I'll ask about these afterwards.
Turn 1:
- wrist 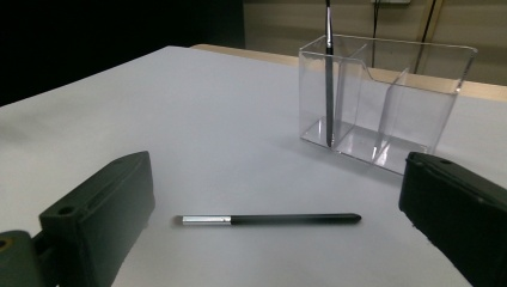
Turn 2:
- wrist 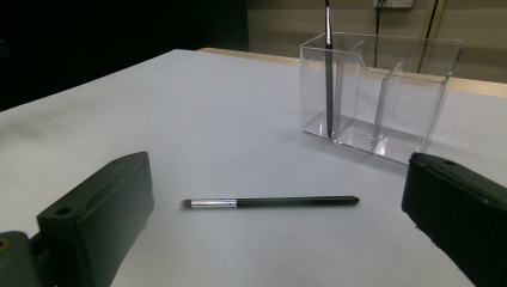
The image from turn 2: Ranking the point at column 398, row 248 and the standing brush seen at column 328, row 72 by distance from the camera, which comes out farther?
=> The standing brush seen at column 328, row 72 is farther.
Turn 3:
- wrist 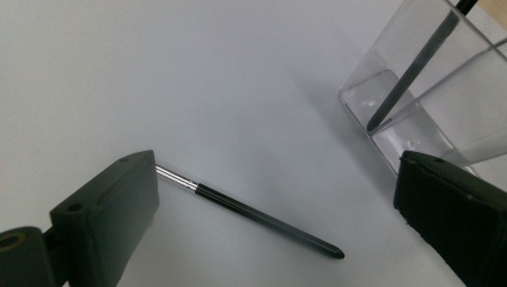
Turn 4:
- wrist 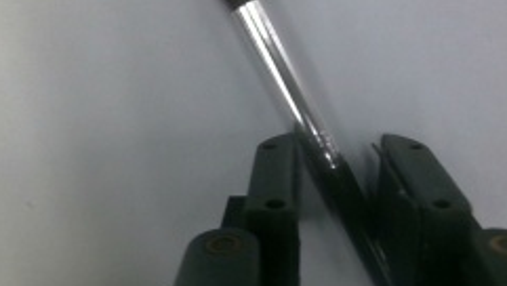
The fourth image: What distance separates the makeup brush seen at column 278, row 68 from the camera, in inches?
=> About 4.2 inches.
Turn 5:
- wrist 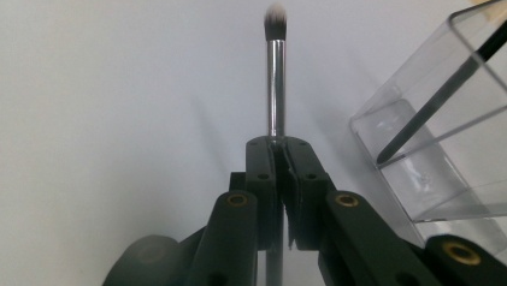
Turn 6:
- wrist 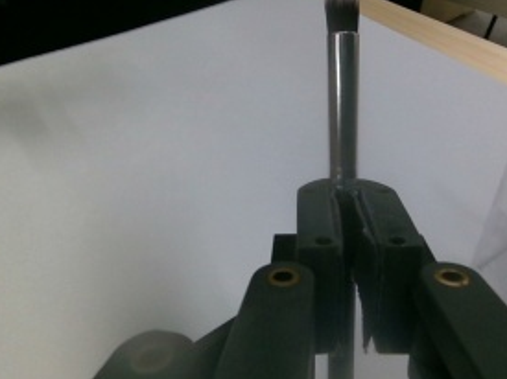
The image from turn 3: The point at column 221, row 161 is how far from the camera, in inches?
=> Around 7.1 inches.
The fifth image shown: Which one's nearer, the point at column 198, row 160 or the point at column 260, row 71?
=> The point at column 198, row 160 is the nearer one.
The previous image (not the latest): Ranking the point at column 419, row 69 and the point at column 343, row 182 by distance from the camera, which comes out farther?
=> The point at column 343, row 182, by depth.
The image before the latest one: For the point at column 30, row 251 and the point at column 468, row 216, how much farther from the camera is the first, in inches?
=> Around 0.8 inches, I think.
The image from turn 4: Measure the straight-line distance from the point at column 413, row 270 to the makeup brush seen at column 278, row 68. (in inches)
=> Best guess: 2.2 inches.
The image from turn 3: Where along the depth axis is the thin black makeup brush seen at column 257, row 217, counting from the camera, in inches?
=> About 6.5 inches from the camera.
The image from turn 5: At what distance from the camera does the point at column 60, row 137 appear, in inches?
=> Close to 7.1 inches.
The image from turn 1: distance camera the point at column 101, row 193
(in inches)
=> Close to 2.5 inches.
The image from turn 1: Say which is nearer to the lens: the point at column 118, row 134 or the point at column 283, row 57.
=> Going with the point at column 118, row 134.
